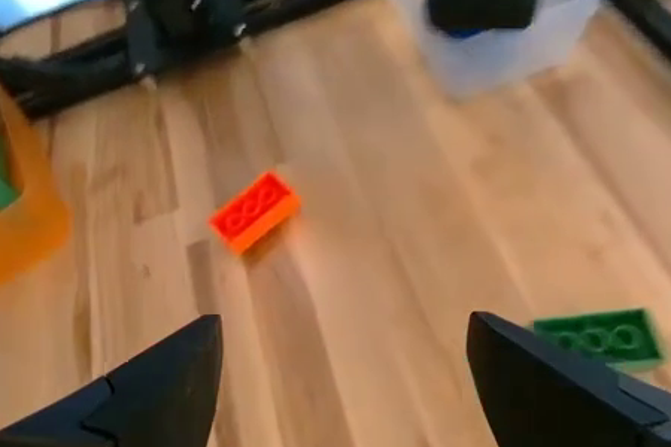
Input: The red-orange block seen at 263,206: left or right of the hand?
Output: From what I can see, left.
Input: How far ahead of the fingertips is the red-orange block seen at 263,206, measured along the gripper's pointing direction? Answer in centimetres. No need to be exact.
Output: The red-orange block seen at 263,206: 26 centimetres.
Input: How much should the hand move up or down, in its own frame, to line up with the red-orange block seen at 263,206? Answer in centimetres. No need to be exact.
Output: Shift 4 centimetres down.
